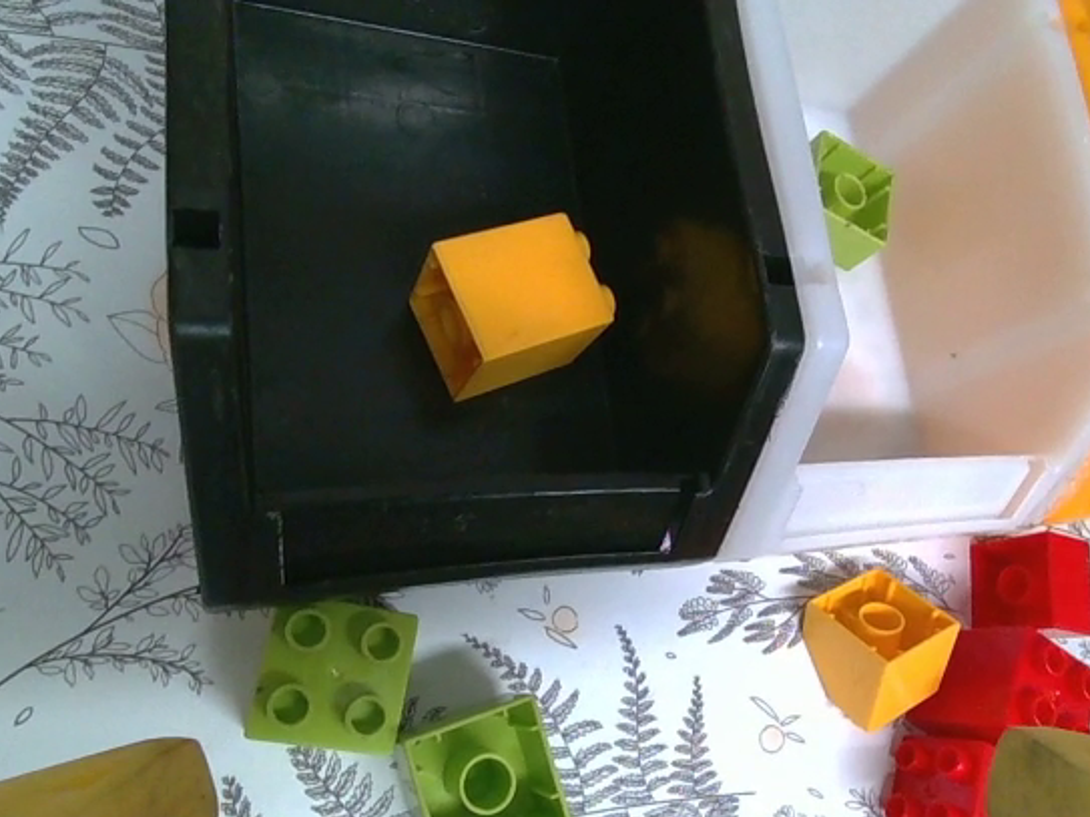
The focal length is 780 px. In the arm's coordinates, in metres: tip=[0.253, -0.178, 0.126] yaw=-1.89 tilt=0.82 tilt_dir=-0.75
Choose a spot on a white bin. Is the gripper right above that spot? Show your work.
White bin: at (940, 382)
Going straight down, the gripper lands at: (431, 742)
Error right in the picture ≈ 0.171 m
Error up in the picture ≈ 0.112 m
Picture right, in the arm's axes = (cos(yaw), sin(yaw)) = (cos(-1.89), sin(-1.89)) = (-0.314, -0.949)
Picture up, in the arm's axes = (-sin(yaw), cos(yaw)) = (0.949, -0.314)
Move = error right × picture right + error up × picture up = 0.171 × (-0.314, -0.949) + 0.112 × (0.949, -0.314) = (0.053, -0.197) m
Goal = tip + move = (0.253, -0.178) + (0.053, -0.197) = (0.306, -0.375) m
Length of the move = √(0.053² + (-0.197)²) = 0.204 m
Lined up (within 0.02 m)? 0.204 ≥ 0.02, so no
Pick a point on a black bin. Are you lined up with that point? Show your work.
Black bin: at (719, 402)
Going straight down, the gripper lands at: (431, 742)
Error right in the picture ≈ 0.055 m
Error up in the picture ≈ 0.074 m
Picture right, in the arm's axes = (cos(yaw), sin(yaw)) = (cos(-1.89), sin(-1.89)) = (-0.314, -0.949)
Picture up, in the arm's axes = (-sin(yaw), cos(yaw)) = (0.949, -0.314)
Move = error right × picture right + error up × picture up = 0.055 × (-0.314, -0.949) + 0.074 × (0.949, -0.314) = (0.053, -0.075) m
Goal = tip + move = (0.253, -0.178) + (0.053, -0.075) = (0.306, -0.253) m
Length of the move = √(0.053² + (-0.075)²) = 0.092 m
Lined up (within 0.02 m)? 0.092 ≥ 0.02, so no
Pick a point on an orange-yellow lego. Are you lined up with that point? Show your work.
Orange-yellow lego: at (880, 643)
Going straight down, the gripper lands at: (431, 742)
Error right in the picture ≈ 0.130 m
Error up in the picture ≈ 0.024 m
Picture right, in the arm's axes = (cos(yaw), sin(yaw)) = (cos(-1.89), sin(-1.89)) = (-0.314, -0.949)
Picture up, in the arm's axes = (-sin(yaw), cos(yaw)) = (0.949, -0.314)
Move = error right × picture right + error up × picture up = 0.130 × (-0.314, -0.949) + 0.024 × (0.949, -0.314) = (-0.018, -0.131) m
Goal = tip + move = (0.253, -0.178) + (-0.018, -0.131) = (0.235, -0.309) m
Length of the move = √((-0.018)² + (-0.131)²) = 0.132 m
Lined up (within 0.02 m)? 0.132 ≥ 0.02, so no
